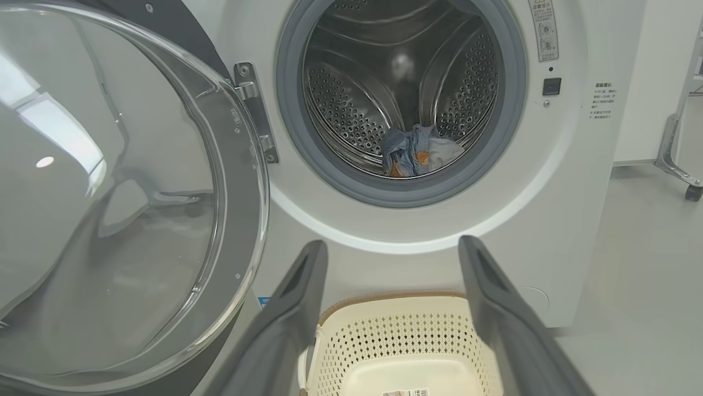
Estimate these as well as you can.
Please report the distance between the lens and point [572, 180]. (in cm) 45.4 cm
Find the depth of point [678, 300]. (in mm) 727 mm
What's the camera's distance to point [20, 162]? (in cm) 24.3 cm
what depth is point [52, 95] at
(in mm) 260 mm
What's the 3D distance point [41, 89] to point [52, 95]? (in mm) 7 mm
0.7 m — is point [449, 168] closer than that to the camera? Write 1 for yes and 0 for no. 1
